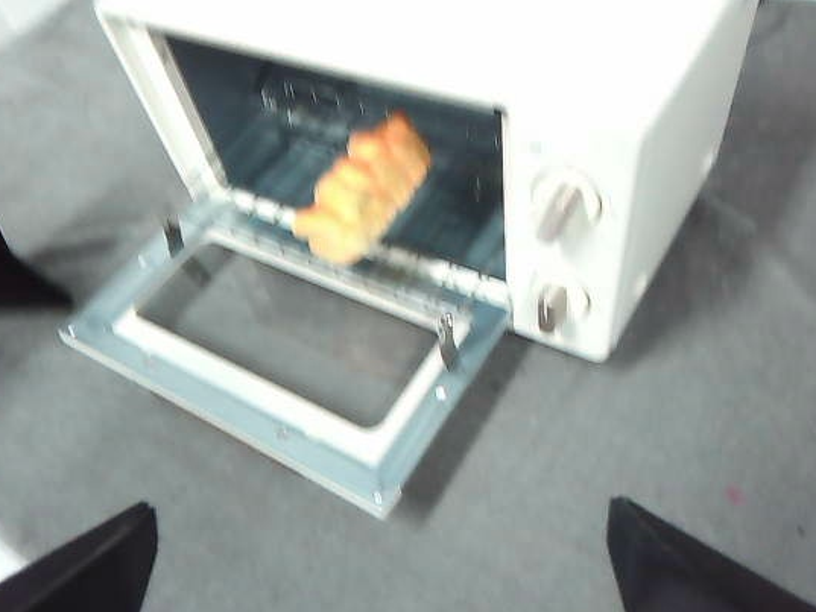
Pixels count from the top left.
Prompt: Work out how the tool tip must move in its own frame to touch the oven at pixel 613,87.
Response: Go 4.1 inches right, 2.9 inches up and 9.2 inches forward.

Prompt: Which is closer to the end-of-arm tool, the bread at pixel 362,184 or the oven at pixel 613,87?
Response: My pick is the oven.

